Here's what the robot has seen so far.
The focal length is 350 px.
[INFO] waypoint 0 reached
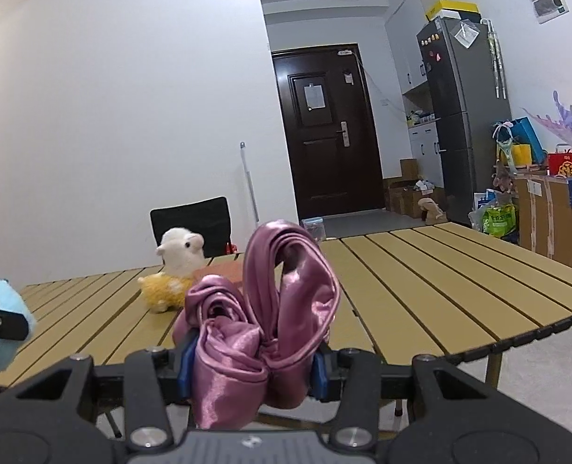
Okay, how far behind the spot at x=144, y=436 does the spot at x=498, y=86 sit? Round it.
The spot at x=498, y=86 sits deeper in the scene than the spot at x=144, y=436, by 7 feet.
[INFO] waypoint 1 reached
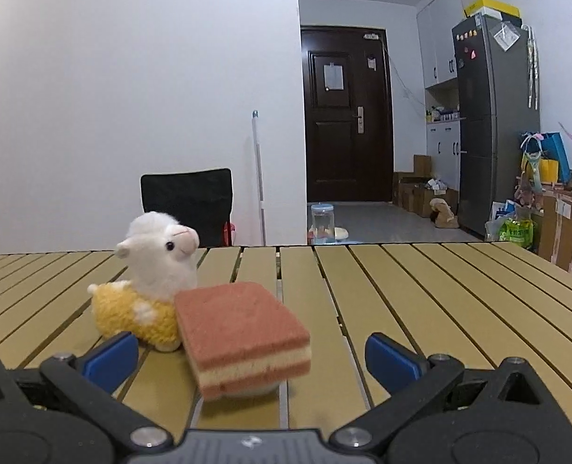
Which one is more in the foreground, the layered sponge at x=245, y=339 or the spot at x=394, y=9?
Looking at the layered sponge at x=245, y=339 and the spot at x=394, y=9, the camera sits closer to the layered sponge at x=245, y=339.
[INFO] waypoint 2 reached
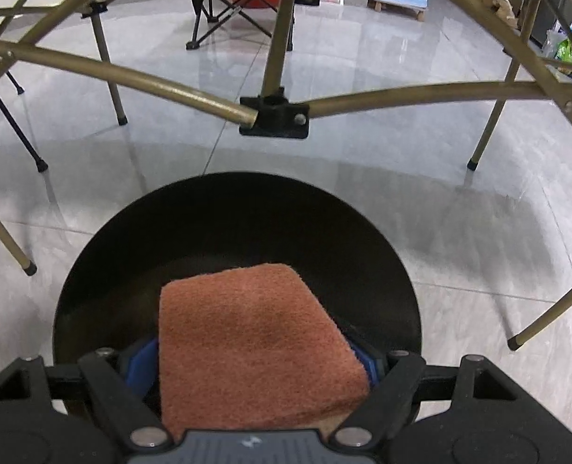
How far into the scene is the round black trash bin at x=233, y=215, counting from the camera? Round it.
Along the camera's viewing axis, the round black trash bin at x=233, y=215 is 1 foot out.
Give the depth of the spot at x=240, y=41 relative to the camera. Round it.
From the viewpoint of this photo, the spot at x=240, y=41 is 3 feet away.
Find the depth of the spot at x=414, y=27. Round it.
The spot at x=414, y=27 sits 4 feet from the camera.
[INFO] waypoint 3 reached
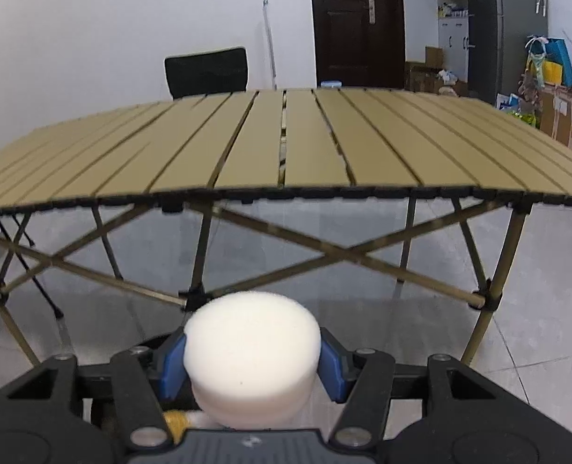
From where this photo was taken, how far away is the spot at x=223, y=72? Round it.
By my estimate, the spot at x=223, y=72 is 4 feet from the camera.
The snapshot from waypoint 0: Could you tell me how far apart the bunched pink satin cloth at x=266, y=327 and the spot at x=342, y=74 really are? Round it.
The actual distance between the bunched pink satin cloth at x=266, y=327 and the spot at x=342, y=74 is close to 14 feet.
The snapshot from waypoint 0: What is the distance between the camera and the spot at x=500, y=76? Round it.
By my estimate, the spot at x=500, y=76 is 8 feet from the camera.
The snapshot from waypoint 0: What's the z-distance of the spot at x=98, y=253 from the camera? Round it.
The estimated depth of the spot at x=98, y=253 from the camera is 6 feet.
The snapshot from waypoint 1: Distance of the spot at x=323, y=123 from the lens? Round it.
The camera sees the spot at x=323, y=123 at a depth of 13 feet.
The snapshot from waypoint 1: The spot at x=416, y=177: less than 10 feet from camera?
Nope.
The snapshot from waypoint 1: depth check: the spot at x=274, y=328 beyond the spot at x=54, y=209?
Nope.
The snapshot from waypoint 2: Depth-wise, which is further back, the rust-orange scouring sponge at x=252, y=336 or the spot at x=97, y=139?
Of the two, the rust-orange scouring sponge at x=252, y=336 and the spot at x=97, y=139, the farther is the spot at x=97, y=139.
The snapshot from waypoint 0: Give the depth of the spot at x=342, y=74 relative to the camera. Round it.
The camera sees the spot at x=342, y=74 at a depth of 13 feet.
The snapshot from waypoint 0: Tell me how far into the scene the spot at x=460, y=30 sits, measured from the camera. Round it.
From where the picture was taken, the spot at x=460, y=30 is about 7 feet away.
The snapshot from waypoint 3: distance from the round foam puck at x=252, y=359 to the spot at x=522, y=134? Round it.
The round foam puck at x=252, y=359 and the spot at x=522, y=134 are 2 feet apart.
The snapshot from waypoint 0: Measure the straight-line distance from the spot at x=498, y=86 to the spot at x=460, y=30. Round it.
The vector from the spot at x=498, y=86 to the spot at x=460, y=30 has a length of 2 feet.
